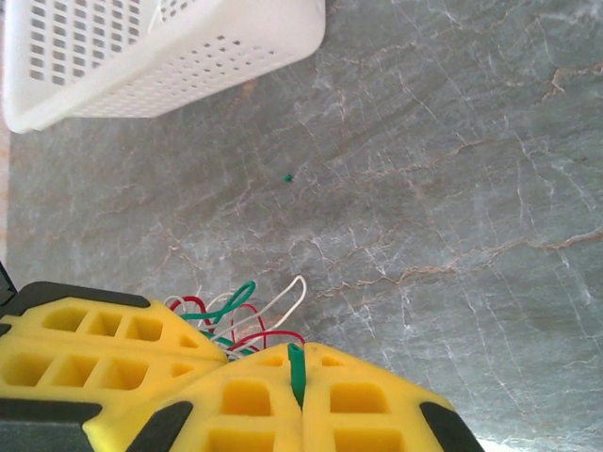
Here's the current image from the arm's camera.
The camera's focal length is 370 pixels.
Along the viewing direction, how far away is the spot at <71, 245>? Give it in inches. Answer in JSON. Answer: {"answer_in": 17.2}
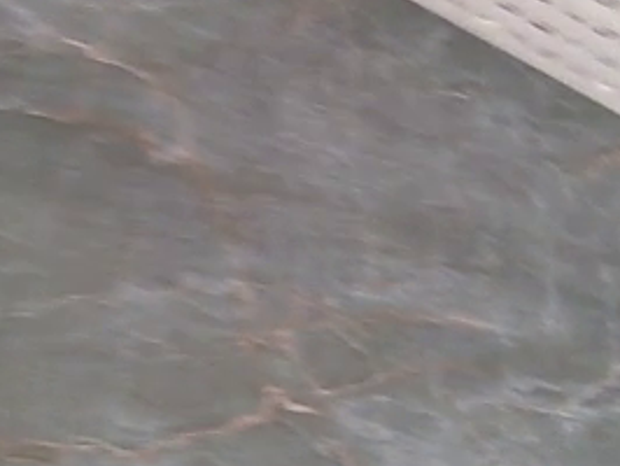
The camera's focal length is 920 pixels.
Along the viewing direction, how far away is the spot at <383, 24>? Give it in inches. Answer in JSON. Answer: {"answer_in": 10.5}
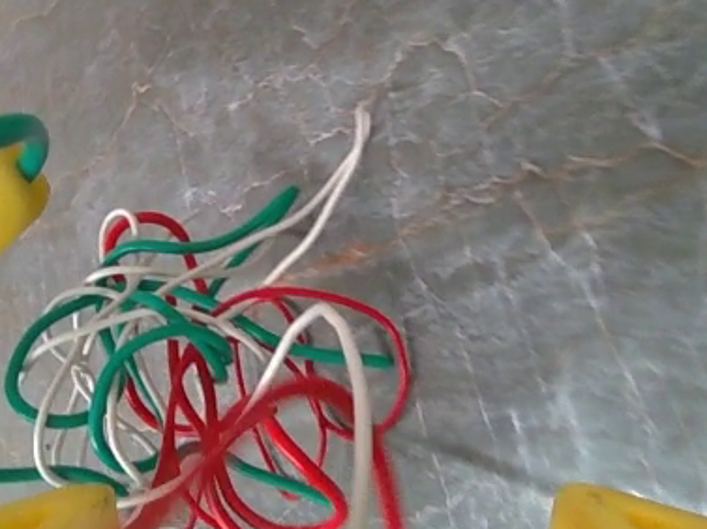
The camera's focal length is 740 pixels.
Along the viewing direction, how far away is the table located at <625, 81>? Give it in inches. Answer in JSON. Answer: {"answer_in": 5.1}
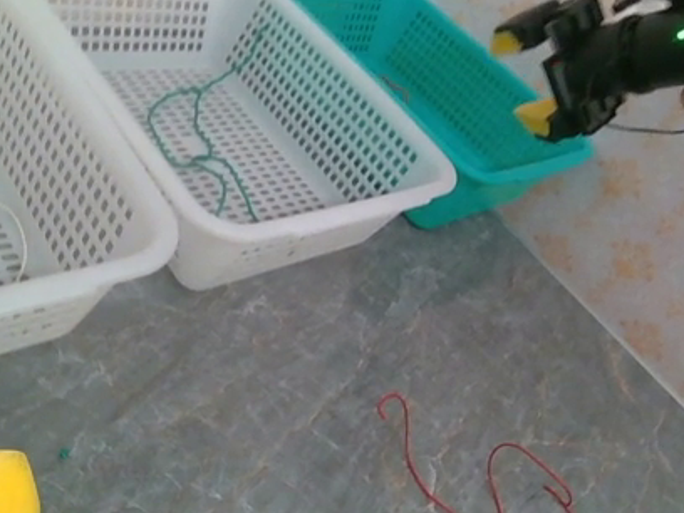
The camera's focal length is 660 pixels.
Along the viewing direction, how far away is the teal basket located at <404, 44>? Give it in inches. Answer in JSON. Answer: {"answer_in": 34.0}
